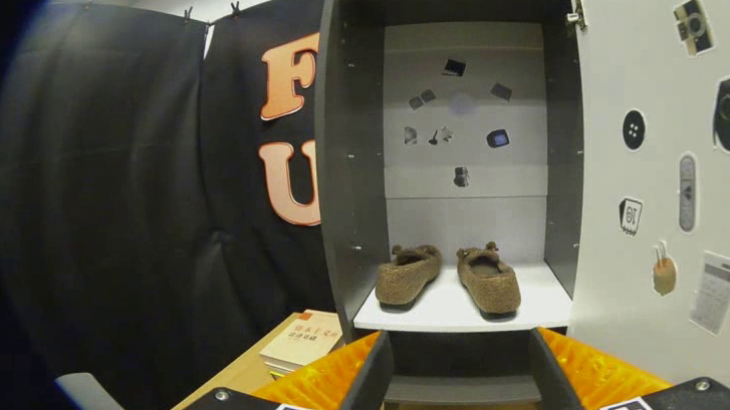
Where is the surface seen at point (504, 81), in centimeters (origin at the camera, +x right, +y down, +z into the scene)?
(26.1, -28.4, 56.3)

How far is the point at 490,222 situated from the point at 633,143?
0.431 meters

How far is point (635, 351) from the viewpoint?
0.625 ft

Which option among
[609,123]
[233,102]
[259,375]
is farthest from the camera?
[233,102]

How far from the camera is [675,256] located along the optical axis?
0.156m

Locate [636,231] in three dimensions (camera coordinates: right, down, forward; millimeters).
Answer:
(233, 29, 215)

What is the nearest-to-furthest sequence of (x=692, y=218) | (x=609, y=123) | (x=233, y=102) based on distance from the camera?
(x=692, y=218), (x=609, y=123), (x=233, y=102)

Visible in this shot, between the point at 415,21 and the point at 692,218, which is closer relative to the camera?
the point at 692,218

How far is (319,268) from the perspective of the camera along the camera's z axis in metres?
1.028

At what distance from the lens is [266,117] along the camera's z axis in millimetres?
974

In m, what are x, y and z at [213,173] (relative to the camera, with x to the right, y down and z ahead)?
(-0.534, -0.115, 1.050)

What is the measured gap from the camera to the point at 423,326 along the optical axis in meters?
0.433

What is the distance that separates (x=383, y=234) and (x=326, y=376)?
1.782 ft

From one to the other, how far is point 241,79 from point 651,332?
1207 millimetres

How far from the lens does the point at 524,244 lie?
0.622 meters

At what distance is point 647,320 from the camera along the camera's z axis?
7.20 inches

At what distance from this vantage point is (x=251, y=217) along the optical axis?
1.067 metres

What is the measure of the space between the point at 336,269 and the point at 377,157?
0.885 ft

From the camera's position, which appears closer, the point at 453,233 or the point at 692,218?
the point at 692,218

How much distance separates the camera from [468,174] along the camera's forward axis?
0.625m

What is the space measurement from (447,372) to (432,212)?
1.211 feet

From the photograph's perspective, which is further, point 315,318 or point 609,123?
point 315,318

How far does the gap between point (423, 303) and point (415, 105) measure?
1.407 ft
